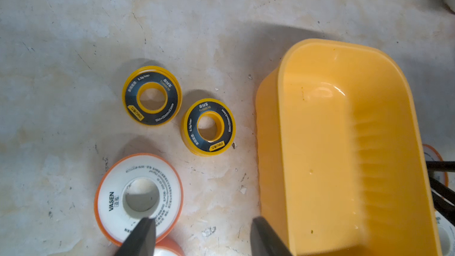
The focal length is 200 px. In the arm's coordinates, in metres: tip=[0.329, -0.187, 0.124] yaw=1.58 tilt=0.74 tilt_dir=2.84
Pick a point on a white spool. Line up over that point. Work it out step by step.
White spool: at (140, 197)
Spot straight below the gripper: (181, 196)
Offset right in the image ≈ -0.037 m
Offset up in the image ≈ -0.003 m
Image right, in the arm's axes = (cos(yaw), sin(yaw)) = (cos(1.58), sin(1.58)) = (-0.009, 1.000)
Image up, in the arm's axes = (-sin(yaw), cos(yaw)) = (-1.000, -0.009)
Move = offset right · image right + offset up · image up = -0.037 · (-0.009, 1.000) + (-0.003) · (-1.000, -0.009) = (0.003, -0.037) m
New position = tip + move = (0.329, -0.187) + (0.003, -0.037) = (0.332, -0.224) m
Distance to move = √(0.003² + (-0.037)²) = 0.037 m
Lined up before the move (within 0.02 m)? 0.037 ≥ 0.02, so no
